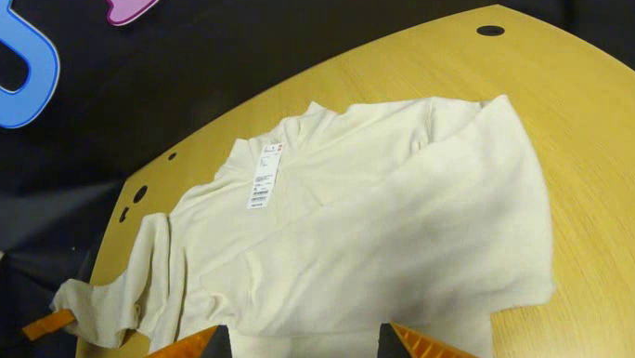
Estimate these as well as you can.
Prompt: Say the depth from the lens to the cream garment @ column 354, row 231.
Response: 275 mm.

